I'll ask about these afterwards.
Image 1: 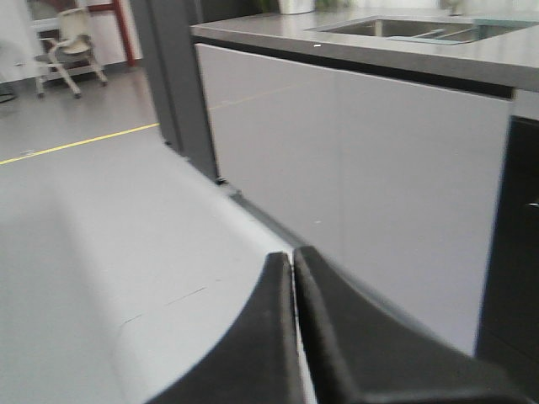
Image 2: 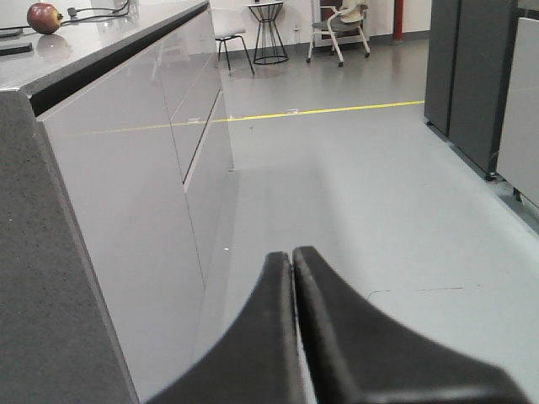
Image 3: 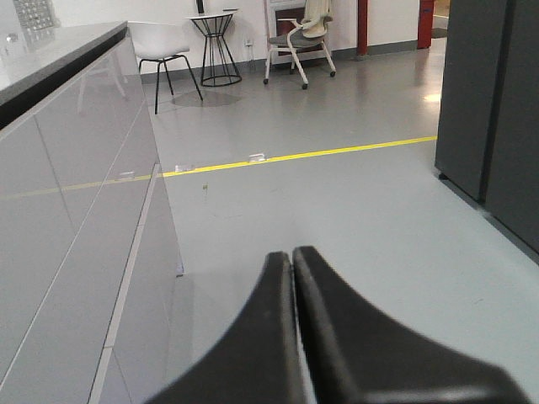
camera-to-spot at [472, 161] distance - 177 centimeters.
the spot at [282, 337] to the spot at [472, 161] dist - 193 centimeters.
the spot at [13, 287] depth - 44 centimeters.
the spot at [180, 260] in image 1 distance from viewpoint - 164 centimeters.
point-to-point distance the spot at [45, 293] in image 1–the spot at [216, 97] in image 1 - 103 centimeters.
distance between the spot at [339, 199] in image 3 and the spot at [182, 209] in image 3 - 77 centimeters.
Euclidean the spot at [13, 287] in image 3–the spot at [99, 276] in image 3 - 31 centimeters.
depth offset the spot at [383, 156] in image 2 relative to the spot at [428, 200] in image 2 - 48 centimeters.
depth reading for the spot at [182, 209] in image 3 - 205 centimeters.
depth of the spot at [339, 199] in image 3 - 199 centimeters.
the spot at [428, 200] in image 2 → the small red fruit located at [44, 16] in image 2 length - 163 centimeters.
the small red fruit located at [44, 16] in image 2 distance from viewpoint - 104 centimeters.
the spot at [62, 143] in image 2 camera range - 55 centimeters.
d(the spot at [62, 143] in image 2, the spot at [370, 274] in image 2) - 119 centimeters.
